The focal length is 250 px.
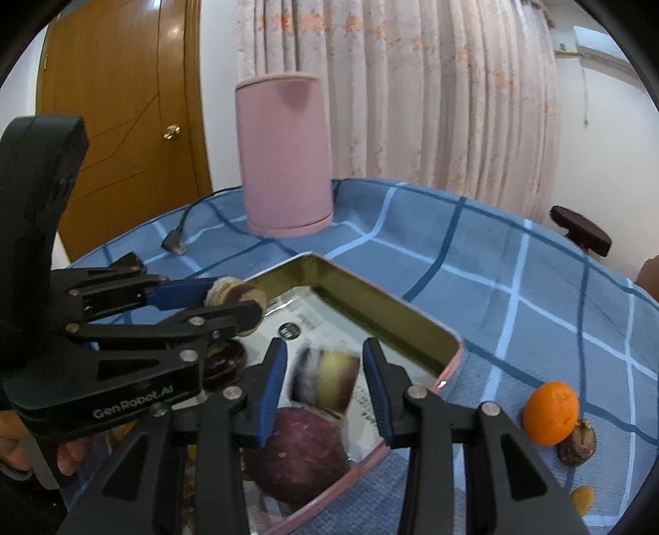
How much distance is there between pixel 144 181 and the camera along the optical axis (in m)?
0.780

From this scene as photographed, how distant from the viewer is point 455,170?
1092 mm

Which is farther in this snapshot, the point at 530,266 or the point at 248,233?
the point at 248,233

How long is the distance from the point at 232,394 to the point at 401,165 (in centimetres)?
122.5

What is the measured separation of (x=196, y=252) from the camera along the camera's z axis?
320 mm

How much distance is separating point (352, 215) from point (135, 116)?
0.966 meters

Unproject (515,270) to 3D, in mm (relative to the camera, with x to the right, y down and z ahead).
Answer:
(237, -14, 241)

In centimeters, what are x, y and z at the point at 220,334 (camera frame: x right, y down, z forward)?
(-5.0, 2.6, 11.6)

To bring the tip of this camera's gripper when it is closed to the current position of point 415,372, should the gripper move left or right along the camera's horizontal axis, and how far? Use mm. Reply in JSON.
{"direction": "right", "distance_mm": 65}

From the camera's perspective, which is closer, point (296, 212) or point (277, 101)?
point (277, 101)

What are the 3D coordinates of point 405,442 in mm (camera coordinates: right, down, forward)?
(26, 50, 63)

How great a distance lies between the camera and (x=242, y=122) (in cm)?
27.2

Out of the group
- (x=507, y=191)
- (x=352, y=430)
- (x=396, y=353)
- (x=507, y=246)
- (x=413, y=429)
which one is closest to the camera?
(x=413, y=429)

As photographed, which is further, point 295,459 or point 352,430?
point 352,430

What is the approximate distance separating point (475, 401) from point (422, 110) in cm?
120.2

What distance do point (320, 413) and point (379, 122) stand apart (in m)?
1.129

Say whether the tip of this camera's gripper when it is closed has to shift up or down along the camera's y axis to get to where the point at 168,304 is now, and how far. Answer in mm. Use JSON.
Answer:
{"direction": "up", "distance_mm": 22}

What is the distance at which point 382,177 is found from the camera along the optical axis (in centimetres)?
105.9

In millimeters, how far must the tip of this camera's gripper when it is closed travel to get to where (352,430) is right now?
57

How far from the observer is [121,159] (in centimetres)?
66.7

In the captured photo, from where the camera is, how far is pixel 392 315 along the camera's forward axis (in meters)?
0.172

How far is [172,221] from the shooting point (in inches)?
14.43

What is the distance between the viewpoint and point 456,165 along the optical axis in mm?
1074

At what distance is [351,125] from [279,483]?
3.510 ft

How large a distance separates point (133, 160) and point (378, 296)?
1.068m

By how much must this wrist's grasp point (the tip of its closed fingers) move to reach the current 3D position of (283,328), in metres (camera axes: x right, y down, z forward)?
(-0.033, 0.002, 0.075)

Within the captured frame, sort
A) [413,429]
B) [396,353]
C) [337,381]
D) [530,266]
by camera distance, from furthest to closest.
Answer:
[530,266] → [396,353] → [337,381] → [413,429]
